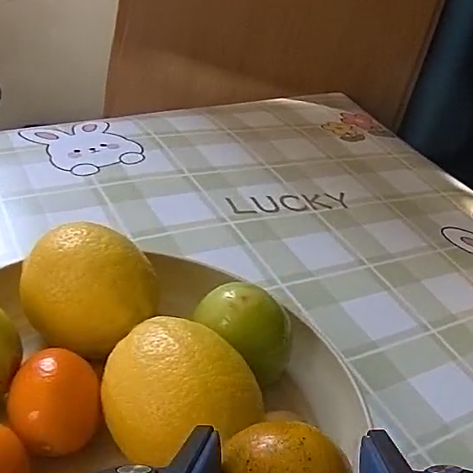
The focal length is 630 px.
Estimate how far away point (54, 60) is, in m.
1.216
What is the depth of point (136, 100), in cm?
61.4
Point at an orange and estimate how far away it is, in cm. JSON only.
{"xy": [54, 411], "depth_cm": 20.8}
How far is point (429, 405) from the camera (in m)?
0.303
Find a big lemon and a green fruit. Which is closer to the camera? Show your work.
Big lemon: at (171, 377), depth ≈ 20.8 cm
Green fruit: at (241, 312), depth ≈ 25.2 cm
Depths: 20.8 < 25.2
Closer: big lemon
